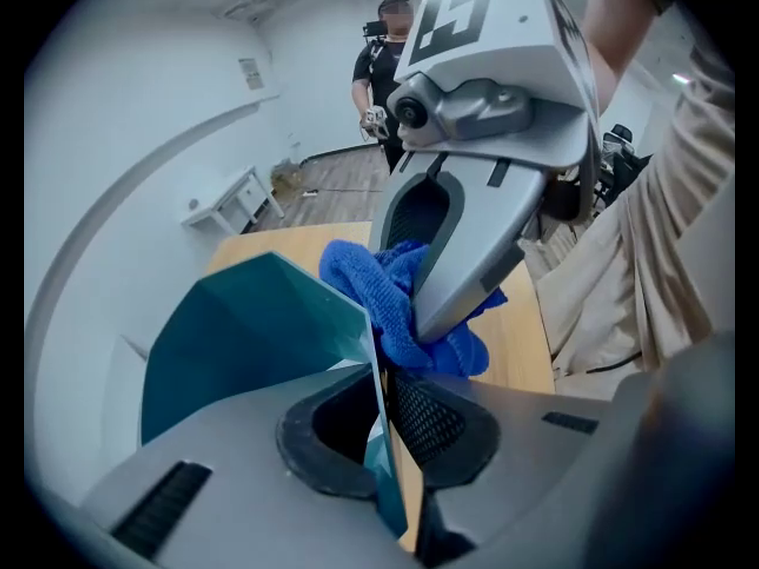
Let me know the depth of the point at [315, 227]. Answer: 0.604 meters
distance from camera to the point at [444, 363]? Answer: 0.118 meters
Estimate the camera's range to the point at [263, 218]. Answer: 2.212 meters
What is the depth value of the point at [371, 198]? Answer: 2.017 meters
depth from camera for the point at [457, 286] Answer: 0.091 meters
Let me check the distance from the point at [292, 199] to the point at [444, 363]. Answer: 2.902 meters
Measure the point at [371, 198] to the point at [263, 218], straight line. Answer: 1.590 meters
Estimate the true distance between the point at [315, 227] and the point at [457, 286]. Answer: 0.616 meters
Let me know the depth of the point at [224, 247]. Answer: 0.661 meters
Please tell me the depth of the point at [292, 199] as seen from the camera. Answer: 2.339 meters
